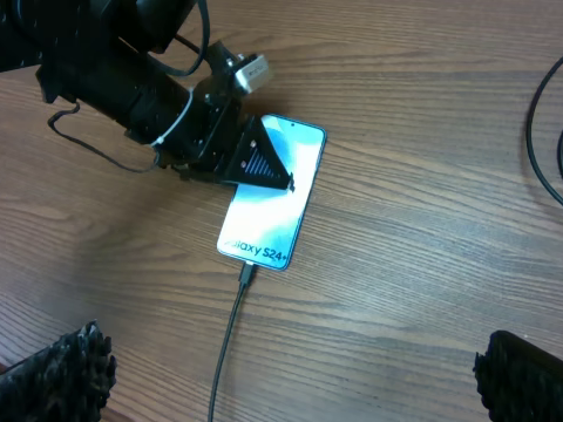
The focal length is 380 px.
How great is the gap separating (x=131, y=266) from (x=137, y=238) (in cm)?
3.3

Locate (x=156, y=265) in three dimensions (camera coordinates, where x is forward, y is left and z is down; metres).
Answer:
(0.446, 0.143, 0.063)

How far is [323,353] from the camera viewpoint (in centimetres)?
36.7

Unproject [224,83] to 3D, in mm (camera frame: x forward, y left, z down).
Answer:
(346, 51, -115)

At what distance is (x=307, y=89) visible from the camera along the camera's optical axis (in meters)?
0.437

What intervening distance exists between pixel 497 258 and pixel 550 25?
0.810ft

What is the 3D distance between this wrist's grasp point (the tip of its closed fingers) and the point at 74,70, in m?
0.260

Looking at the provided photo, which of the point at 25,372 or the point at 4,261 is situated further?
the point at 4,261

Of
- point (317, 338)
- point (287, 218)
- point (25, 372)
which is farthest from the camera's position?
point (287, 218)

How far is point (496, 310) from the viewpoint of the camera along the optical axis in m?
0.328

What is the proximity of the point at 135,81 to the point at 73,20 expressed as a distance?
58 millimetres

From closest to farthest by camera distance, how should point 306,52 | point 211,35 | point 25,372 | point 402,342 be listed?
point 25,372
point 402,342
point 306,52
point 211,35

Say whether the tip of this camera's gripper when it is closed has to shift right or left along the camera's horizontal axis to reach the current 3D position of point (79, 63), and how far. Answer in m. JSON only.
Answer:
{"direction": "left", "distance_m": 0.142}

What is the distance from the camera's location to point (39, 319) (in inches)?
18.97

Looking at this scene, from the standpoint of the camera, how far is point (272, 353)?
0.382 m

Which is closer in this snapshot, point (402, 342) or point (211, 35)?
point (402, 342)

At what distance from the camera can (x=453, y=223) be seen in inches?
14.01

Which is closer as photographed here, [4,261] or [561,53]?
[561,53]

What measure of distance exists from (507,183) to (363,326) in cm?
19.3

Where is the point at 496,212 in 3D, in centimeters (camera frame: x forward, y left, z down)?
(34.6, -20.3, 0.2)

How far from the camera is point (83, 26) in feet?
0.821

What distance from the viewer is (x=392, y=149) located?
1.280 feet

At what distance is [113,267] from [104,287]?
0.082 ft

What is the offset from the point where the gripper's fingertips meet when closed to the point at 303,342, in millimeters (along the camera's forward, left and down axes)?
(280, -17, 96)

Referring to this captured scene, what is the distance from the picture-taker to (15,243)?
521mm

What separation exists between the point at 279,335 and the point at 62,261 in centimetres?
29.8

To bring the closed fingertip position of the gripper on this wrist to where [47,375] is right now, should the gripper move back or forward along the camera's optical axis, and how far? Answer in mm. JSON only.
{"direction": "back", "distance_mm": 21}
